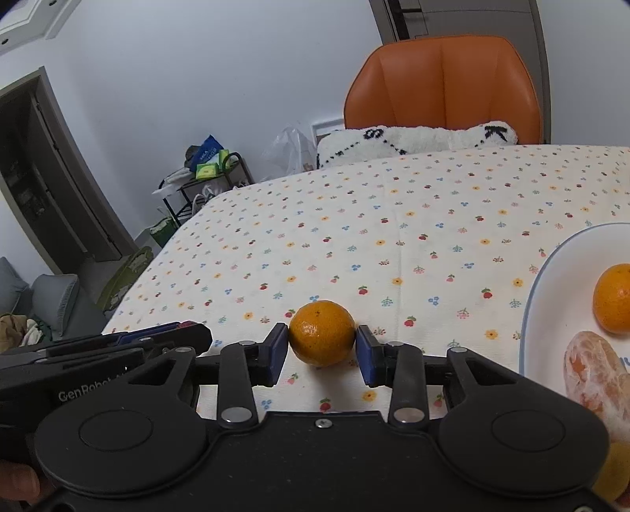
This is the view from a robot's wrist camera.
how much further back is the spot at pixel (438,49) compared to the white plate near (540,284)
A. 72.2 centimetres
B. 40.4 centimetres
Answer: B. 40.4 centimetres
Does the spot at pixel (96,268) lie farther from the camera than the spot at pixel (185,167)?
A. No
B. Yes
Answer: B. Yes
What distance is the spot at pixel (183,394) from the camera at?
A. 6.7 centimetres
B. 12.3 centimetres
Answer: A. 6.7 centimetres
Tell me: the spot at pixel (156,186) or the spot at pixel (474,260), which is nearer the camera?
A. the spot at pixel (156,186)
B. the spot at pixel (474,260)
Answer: B. the spot at pixel (474,260)
